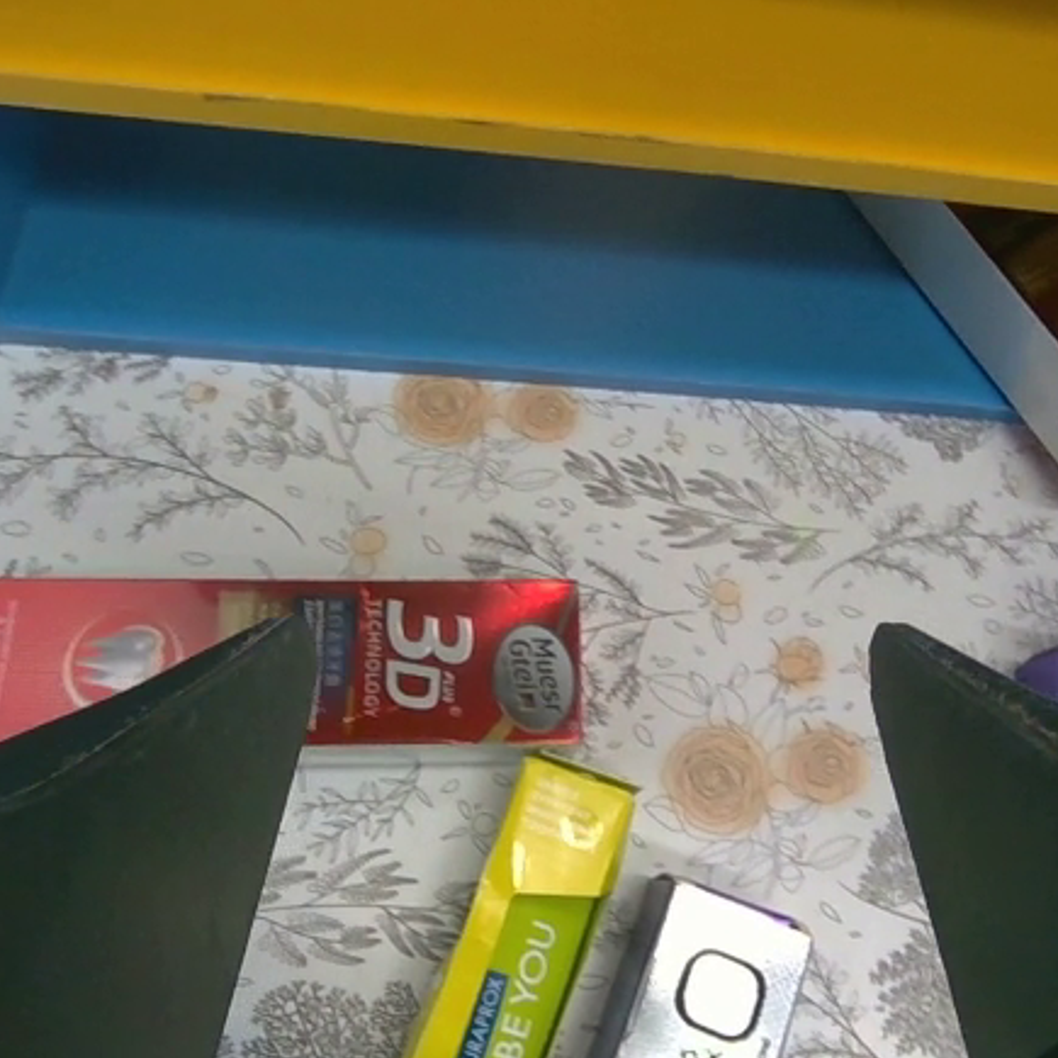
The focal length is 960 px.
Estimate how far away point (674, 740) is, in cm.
34.9
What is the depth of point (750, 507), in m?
0.387
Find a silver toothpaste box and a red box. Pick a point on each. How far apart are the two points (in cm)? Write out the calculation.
Silver toothpaste box: pixel (706, 983), depth ≈ 28.3 cm
Red box: pixel (426, 660), depth ≈ 31.1 cm
Gap across the image ≈ 12.8 cm
Depth gap = 31.1 - 28.3 = 2.8 cm
Straight-line distance = sqrt(gap across the image^2 + depth gap^2) = sqrt(12.8^2 + 2.8^2) = 13.1 cm
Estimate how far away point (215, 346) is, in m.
0.377
